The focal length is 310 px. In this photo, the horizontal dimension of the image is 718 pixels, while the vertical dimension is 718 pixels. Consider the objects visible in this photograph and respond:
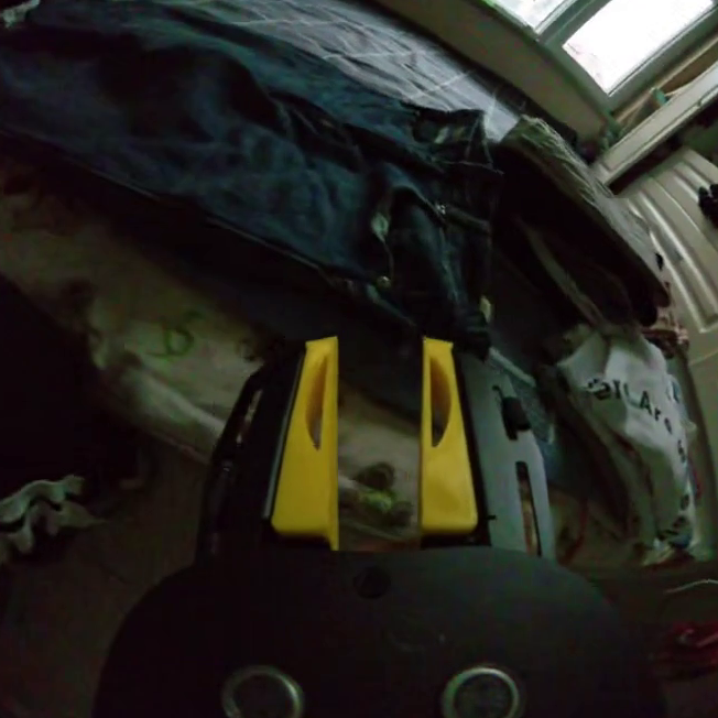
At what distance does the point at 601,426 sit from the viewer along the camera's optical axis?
1.475 feet

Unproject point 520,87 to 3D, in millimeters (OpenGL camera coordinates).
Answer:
(1462, 2590, -1979)

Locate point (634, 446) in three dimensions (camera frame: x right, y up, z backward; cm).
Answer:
(49.4, -16.6, -40.6)

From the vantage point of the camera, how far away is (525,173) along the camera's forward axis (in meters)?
0.506

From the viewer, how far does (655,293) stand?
1.522 feet

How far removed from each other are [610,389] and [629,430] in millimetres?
90

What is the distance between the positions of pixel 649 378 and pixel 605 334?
13.6cm

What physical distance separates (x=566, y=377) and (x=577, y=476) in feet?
0.655

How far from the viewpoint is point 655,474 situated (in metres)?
0.389

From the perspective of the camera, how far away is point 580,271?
52.9 cm

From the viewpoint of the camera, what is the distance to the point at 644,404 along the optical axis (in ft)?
1.379

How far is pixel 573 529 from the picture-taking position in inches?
17.72

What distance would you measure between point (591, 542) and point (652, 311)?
53.2 centimetres

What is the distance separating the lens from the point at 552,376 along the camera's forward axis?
1.625 ft

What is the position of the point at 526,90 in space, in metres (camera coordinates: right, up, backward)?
(1.529, 2.564, -1.977)

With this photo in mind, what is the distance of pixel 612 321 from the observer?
51.6cm

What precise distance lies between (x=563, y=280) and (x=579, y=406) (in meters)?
0.277
